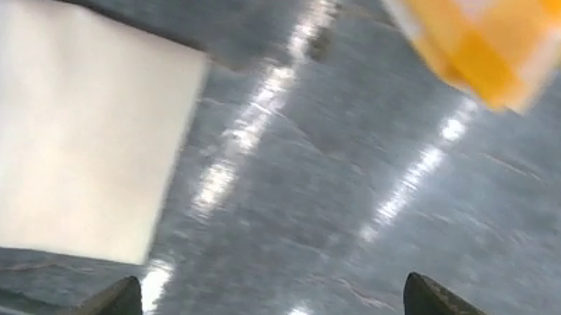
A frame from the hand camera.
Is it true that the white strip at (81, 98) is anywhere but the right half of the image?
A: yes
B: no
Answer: A
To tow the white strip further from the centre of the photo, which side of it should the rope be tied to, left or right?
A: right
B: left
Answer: B
